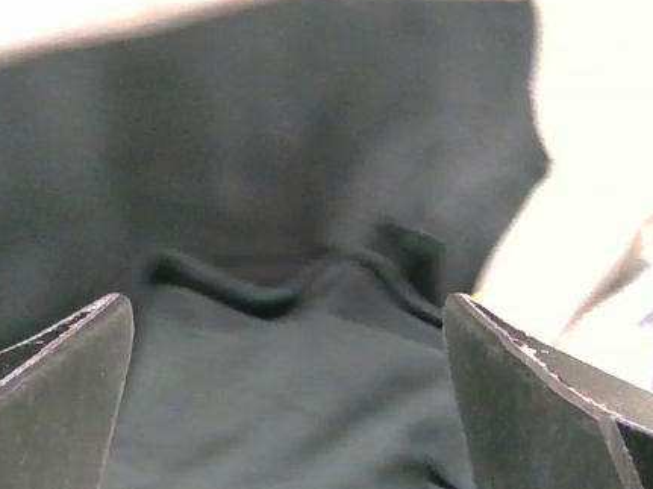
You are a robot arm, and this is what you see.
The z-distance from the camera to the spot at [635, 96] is 25 cm.
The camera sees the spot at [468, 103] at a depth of 22 cm.
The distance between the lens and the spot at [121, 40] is 16 cm.
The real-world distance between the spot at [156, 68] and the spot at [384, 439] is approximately 18 cm.
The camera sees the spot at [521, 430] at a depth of 10 cm.
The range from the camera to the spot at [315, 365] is 23 cm.
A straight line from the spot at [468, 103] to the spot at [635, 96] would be 9 cm long.
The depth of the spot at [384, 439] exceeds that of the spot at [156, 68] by 9 cm.
